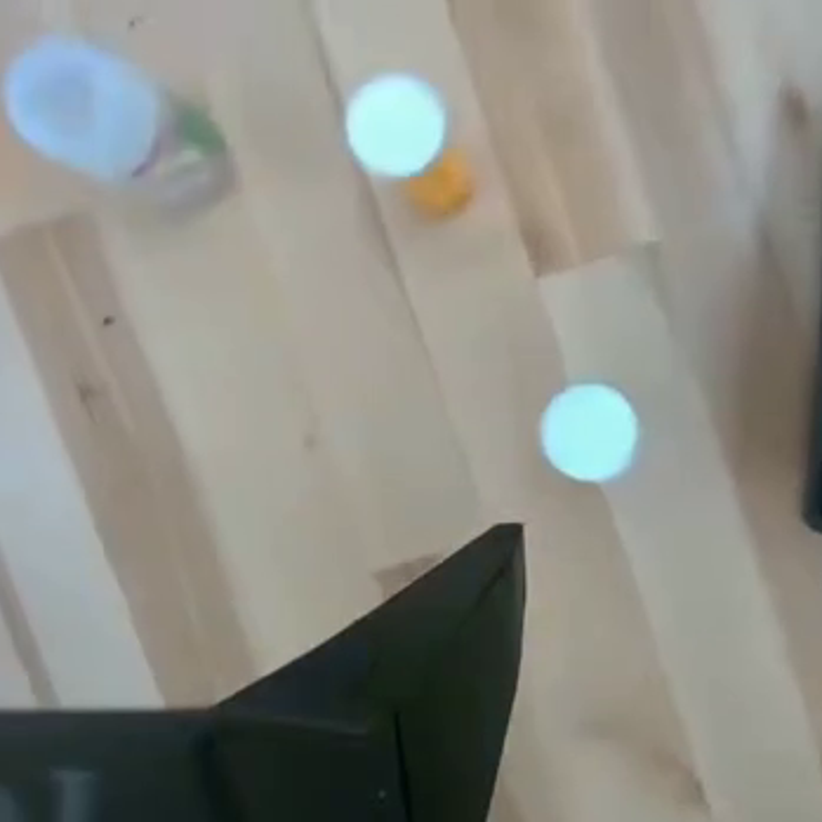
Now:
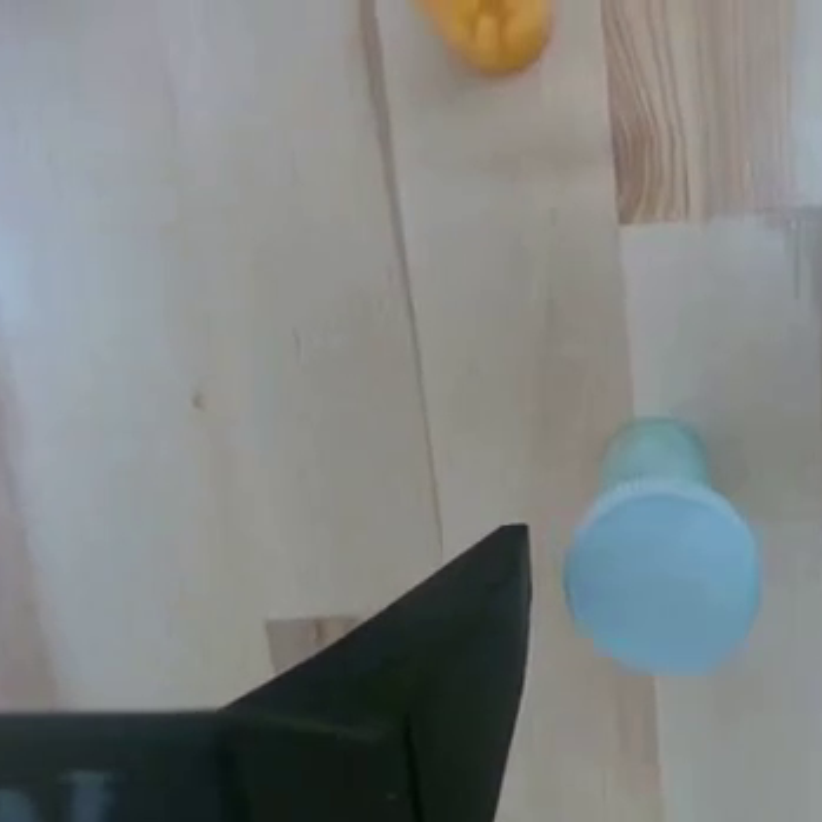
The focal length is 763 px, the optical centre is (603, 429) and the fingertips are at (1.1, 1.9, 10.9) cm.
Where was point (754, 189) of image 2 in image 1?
[607, 241]
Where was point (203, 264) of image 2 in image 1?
[300, 358]
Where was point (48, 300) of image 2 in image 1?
[211, 404]
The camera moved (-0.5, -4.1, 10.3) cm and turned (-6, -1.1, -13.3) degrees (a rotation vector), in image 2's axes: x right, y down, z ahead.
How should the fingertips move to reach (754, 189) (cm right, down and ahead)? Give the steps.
Same point in image 1: (607, 241)
Lens distortion: small
With the camera's turn undone = (607, 241) rotated by (6, 1.1, 13.3) degrees = (676, 162)
Shift in x = 676 - 754 = -78 px
Pixels from centre = 676 - 603 = 73 px
Depth = (focal length * move right - pixels from centre * move ahead) / shift = (763 * (-0.5) - 73 * 10.3) / (-78) = (-381.5 - 751.9) / (-78) = -1133.4 / (-78) = 14.5 cm
Right of the camera = (x - centre x) * depth / focal length = (754 - 603) * 14.5 / 763 = 2.9 cm
Down from the camera = (y - centre y) * depth / focal length = (189 - 429) * 14.5 / 763 = -4.6 cm
From the fingertips = (right, down, depth) - fingertips = (2.9, -4.6, 14.5) - (1.1, 1.9, 10.9) = (1.8, -6.5, 3.6) cm
Would closing now pinch that exact spot? no
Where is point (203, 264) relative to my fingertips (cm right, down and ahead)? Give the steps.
Same point in image 1: (300, 358)
Lens distortion: small
With the camera's turn undone = (300, 358) rotated by (6, 1.1, 13.3) degrees = (345, 210)
Shift in x = 345 - 203 = 142 px
Pixels from centre = 345 - 603 = -258 px
Depth = (focal length * move right - pixels from centre * move ahead) / shift = (763 * (-0.5) - (-258) * 10.3) / 142 = (-381.5 - (-2657.4)) / 142 = 2275.9 / 142 = 16.0 cm
Right of the camera = (x - centre x) * depth / focal length = (203 - 603) * 16.0 / 763 = -8.4 cm
Down from the camera = (y - centre y) * depth / focal length = (264 - 429) * 16.0 / 763 = -3.5 cm
From the fingertips = (right, down, depth) - fingertips = (-8.4, -3.5, 16.0) - (1.1, 1.9, 10.9) = (-9.5, -5.4, 5.1) cm
Would closing now pinch that exact spot? no
